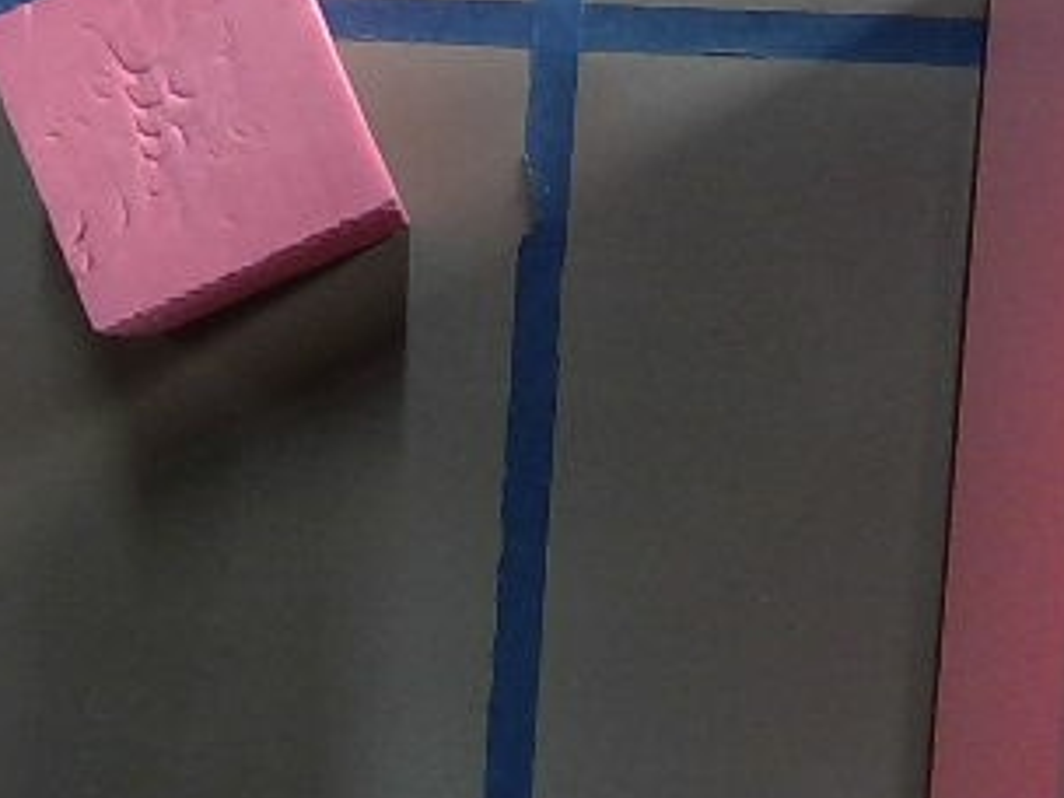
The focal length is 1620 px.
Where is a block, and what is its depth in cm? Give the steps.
Position in the image: (176, 92)
Edges: (37, 188), (337, 61)
Size in the image = sqrt((337 - 37)^2 + (188 - 61)^2) = 326 px
Real size: about 5.9 cm
Depth = focal length * real size / size in the image = 1620 * 5.9 / 326 = 29.3 cm
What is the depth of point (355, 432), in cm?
34.6
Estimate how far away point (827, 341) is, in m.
0.336
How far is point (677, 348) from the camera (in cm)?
33.9
